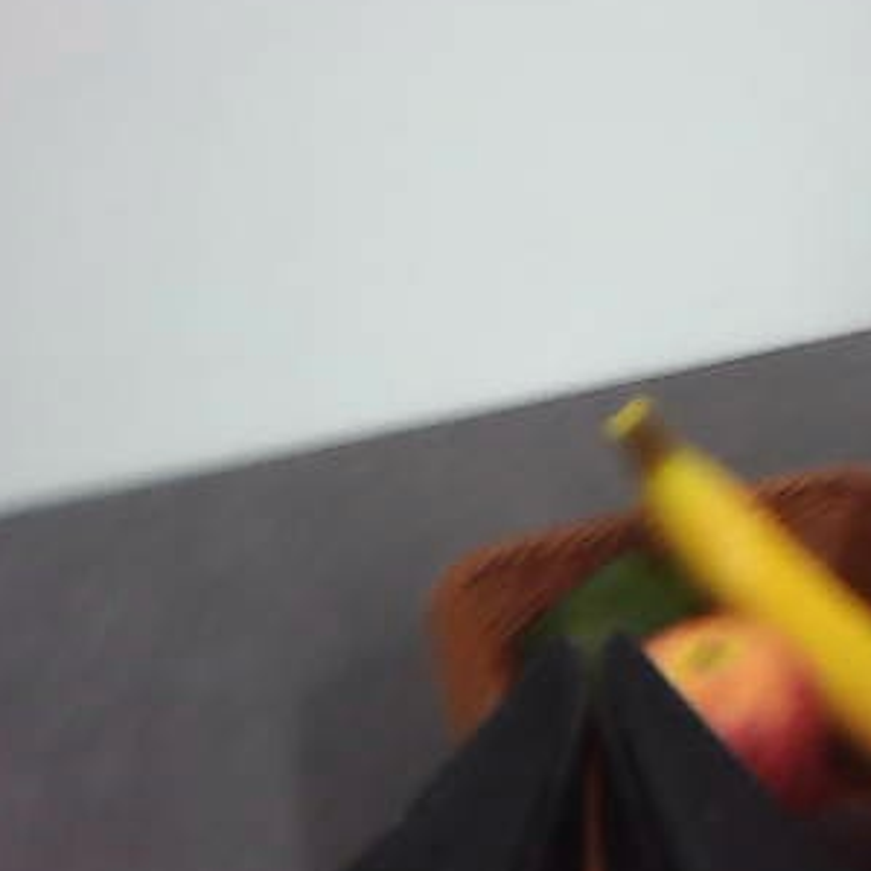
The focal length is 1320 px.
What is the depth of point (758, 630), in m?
0.412
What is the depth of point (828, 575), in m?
0.520
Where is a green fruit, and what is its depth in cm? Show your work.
Position in the image: (633, 595)
Edges: (523, 646), (680, 575)
Size in pixels = √((680 − 523)² + (646 − 575)²) = 172 px
Physical size ≈ 6.1 cm
Depth = focal length × physical size / size in pixels = 1320 × 6.1 / 172 = 46.8 cm
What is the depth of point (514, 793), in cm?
9.2
